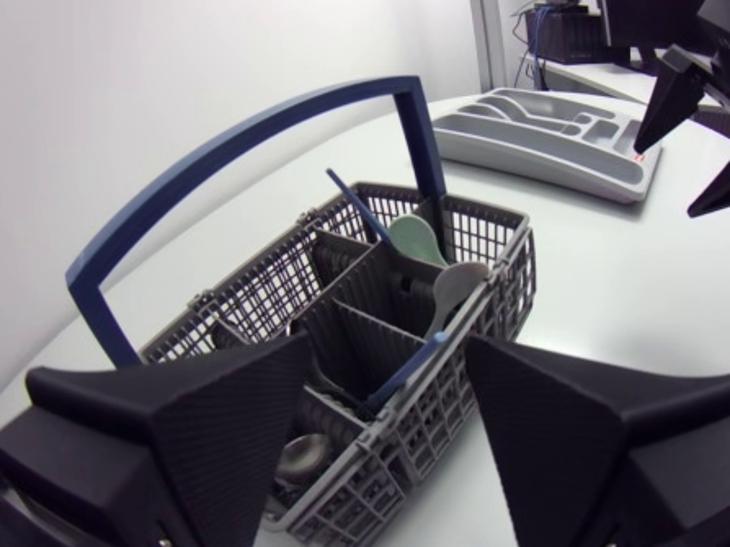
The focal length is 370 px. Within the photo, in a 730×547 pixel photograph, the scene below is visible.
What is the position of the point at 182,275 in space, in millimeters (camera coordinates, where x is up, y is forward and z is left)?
(-5, 482, 260)

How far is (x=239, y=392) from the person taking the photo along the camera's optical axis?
0.067 meters

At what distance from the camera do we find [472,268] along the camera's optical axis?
0.185 meters

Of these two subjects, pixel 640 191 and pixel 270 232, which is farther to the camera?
pixel 270 232

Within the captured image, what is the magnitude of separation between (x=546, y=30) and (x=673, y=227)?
1.095 meters

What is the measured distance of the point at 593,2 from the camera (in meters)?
1.279

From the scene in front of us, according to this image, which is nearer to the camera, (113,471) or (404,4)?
(113,471)

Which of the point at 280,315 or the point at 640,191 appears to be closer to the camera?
the point at 280,315

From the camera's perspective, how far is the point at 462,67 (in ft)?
3.673

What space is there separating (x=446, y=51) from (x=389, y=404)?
1200mm

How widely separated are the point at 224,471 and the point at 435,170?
0.217 metres

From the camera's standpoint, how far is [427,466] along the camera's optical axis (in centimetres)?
18.7

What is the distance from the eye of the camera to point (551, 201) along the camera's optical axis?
0.421m

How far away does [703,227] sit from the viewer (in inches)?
12.12

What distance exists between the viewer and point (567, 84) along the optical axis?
1.025 meters

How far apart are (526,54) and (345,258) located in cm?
138.0

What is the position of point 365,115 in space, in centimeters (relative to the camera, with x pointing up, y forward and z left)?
(39.5, 86.7, 0.4)

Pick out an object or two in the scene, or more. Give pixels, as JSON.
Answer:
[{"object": "basket", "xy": [369, 311]}]
